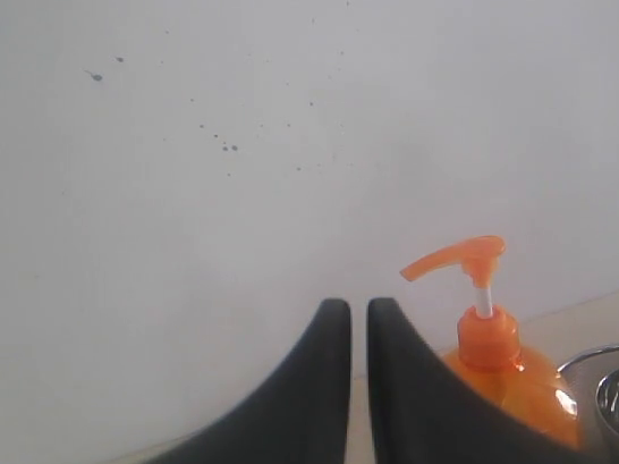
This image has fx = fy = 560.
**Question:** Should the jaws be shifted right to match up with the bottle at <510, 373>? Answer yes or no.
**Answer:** Yes

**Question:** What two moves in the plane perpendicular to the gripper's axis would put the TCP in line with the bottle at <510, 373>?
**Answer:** Move 90 millimetres to the right and 143 millimetres down.

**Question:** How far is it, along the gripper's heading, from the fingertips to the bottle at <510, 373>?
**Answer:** About 186 millimetres along the axis.

